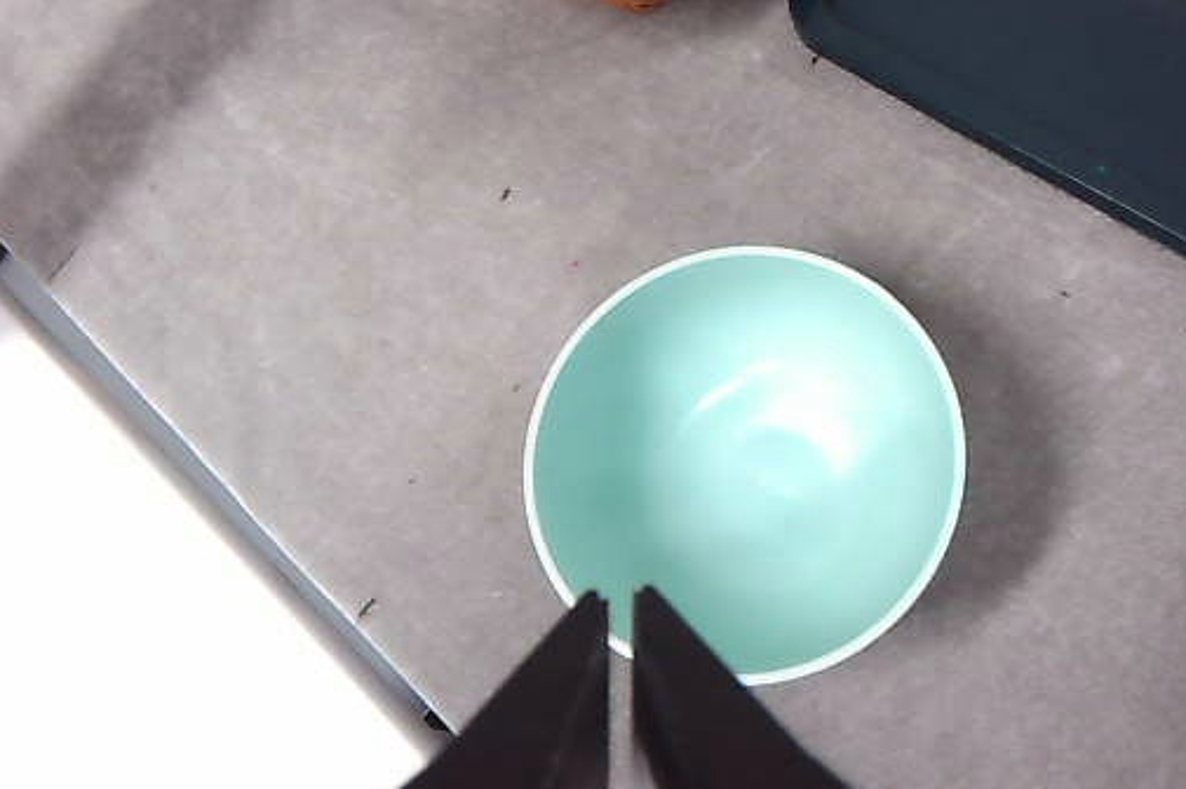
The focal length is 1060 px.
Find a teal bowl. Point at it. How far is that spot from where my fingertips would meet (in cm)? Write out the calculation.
Where the fingertips would meet: pixel (623, 624), depth ≈ 12.3 cm
Teal bowl: pixel (750, 461), depth ≈ 33.2 cm
Forward = object depth - fingertip depth = 33.2 - 12.3 = 20.9 cm
Right of the fingertips ≈ 4.1 cm
Down from the fingertips ≈ -0.1 cm
Straight-line distance = √(forward² + right² + down²) = √(20.9² + 4.1² + (-0.1)²) = 21.3 cm
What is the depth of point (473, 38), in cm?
42.4
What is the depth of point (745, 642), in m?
0.28
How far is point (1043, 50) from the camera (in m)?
0.34
